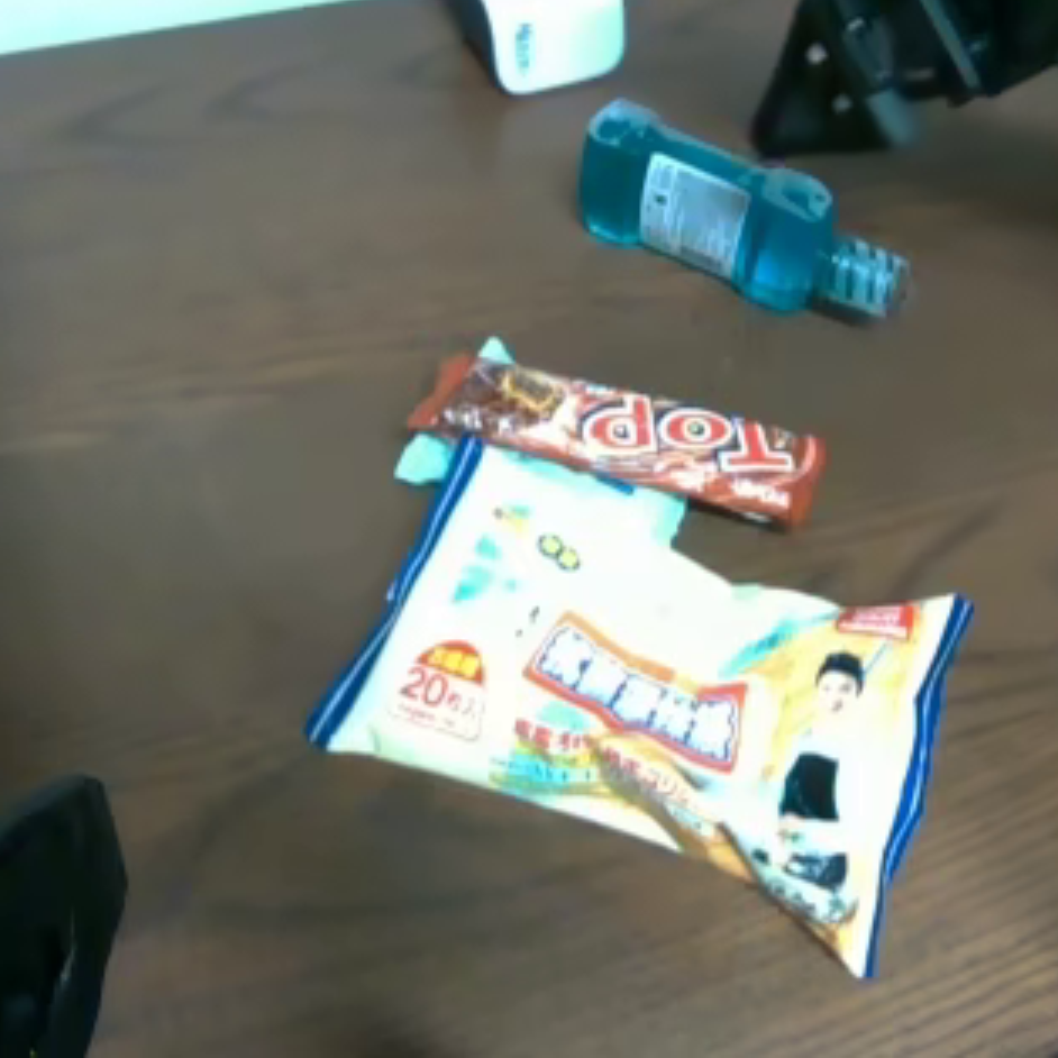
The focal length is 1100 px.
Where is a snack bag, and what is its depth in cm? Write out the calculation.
Location: (702, 709)
Opposite edges: (403, 572), (921, 791)
Size in pixels = √((921 − 403)² + (791 − 572)²) = 562 px
True size ≈ 21.1 cm
Depth = focal length × true size ÷ size in pixels = 1100 × 21.1 ÷ 562 = 41.3 cm
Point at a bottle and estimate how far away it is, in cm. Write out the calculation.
Location: (726, 213)
Opposite edges: (584, 157), (904, 291)
Size in pixels = √((904 − 584)² + (291 − 157)²) = 347 px
True size ≈ 18.0 cm
Depth = focal length × true size ÷ size in pixels = 1100 × 18.0 ÷ 347 = 57.1 cm
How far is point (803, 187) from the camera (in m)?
0.538
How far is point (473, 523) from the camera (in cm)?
43.2
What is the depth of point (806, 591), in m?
0.475
